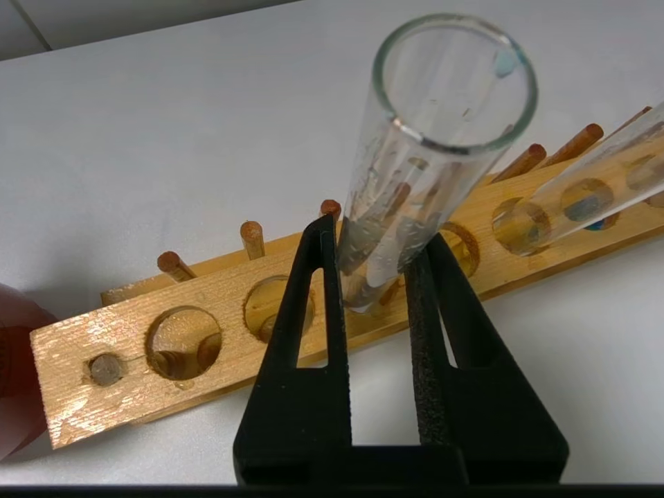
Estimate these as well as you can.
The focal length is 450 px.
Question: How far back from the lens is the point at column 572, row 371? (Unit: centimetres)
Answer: 23.0cm.

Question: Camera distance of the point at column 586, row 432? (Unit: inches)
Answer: 8.7in.

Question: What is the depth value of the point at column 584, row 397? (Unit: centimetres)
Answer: 22.7cm.

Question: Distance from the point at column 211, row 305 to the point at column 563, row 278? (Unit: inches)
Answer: 7.7in.

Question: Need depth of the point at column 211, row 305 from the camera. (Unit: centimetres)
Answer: 13.7cm.

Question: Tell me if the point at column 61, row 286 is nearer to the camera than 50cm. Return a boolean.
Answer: True

